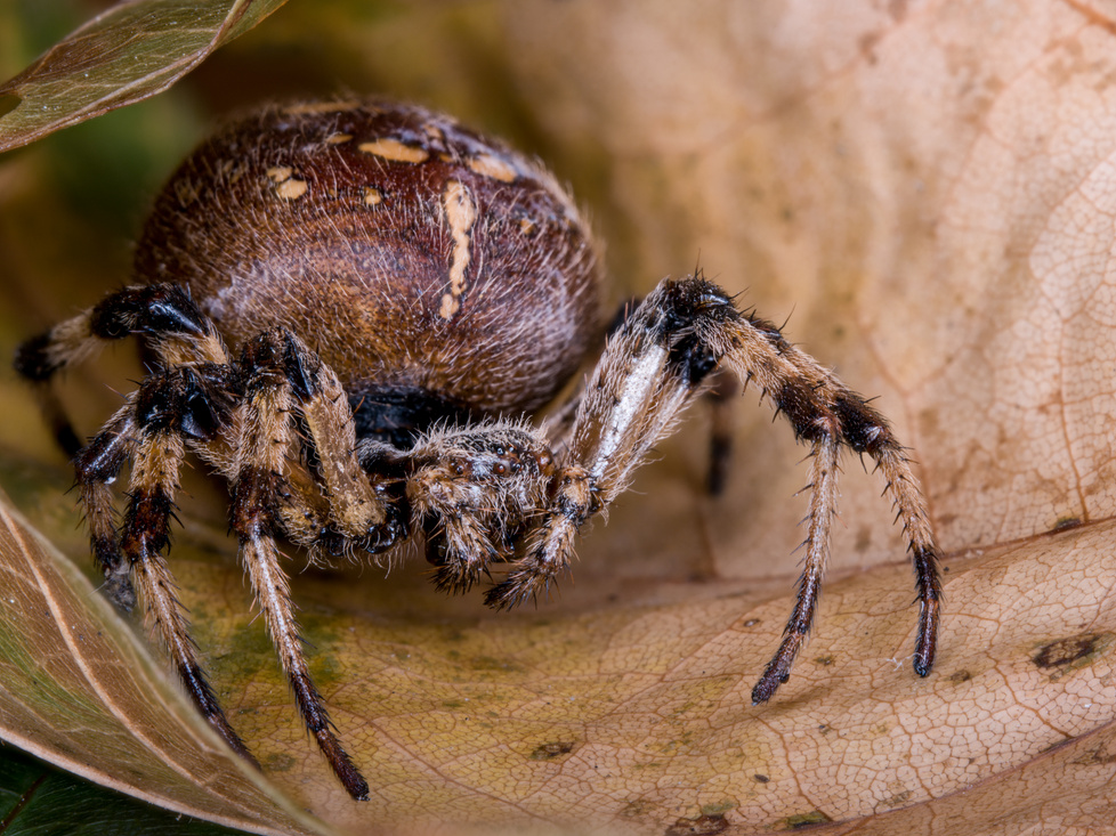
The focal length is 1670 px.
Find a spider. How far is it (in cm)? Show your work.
Pixel: (406, 380)
Edges: (23, 343), (895, 439)
Size in pixels = √((895 - 23)² + (439 - 343)²) = 877 px
Actual size ≈ 2.3 cm
Depth = focal length · actual size / size in pixels = 1670 · 2.3 / 877 = 4.4 cm
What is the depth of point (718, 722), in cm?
3.7
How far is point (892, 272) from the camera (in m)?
0.045
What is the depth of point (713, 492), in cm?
4.6
